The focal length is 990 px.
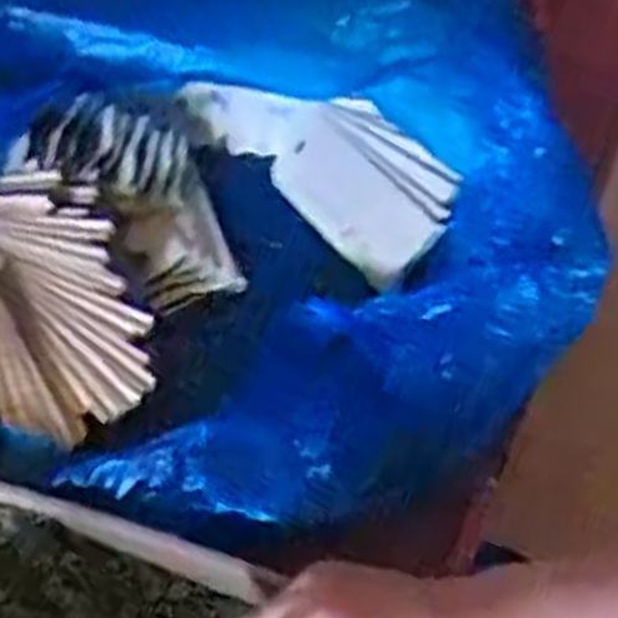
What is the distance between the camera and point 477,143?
1.692 ft

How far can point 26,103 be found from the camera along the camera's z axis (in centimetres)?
50.6

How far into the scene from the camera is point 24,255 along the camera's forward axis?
0.529 metres

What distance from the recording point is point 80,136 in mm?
557

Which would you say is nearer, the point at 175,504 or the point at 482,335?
the point at 175,504

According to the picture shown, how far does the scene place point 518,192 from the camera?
0.517m

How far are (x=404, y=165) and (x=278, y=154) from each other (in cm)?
9.0

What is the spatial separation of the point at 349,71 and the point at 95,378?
21.0 cm

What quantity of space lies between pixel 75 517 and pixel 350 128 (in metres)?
0.291

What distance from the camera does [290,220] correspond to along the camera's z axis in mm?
609

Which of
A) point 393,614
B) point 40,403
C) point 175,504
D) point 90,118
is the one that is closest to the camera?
point 393,614

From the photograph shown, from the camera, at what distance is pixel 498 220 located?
0.524 m

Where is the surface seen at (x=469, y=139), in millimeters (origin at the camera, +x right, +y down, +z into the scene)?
(82, -87, 517)

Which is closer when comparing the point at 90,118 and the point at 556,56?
the point at 556,56

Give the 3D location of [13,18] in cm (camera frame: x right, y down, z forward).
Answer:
(-14.2, -13.9, 48.3)

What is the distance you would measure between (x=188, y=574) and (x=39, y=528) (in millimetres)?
68

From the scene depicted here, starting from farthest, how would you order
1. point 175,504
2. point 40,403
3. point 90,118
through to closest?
point 90,118 > point 40,403 > point 175,504

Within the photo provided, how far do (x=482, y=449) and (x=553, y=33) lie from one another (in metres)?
0.203

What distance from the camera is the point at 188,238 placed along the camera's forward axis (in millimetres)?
576

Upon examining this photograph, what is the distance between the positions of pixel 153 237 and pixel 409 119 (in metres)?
0.157

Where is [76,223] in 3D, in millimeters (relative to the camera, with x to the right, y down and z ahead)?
(-122, -45, 523)

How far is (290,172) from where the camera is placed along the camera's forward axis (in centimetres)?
61.5
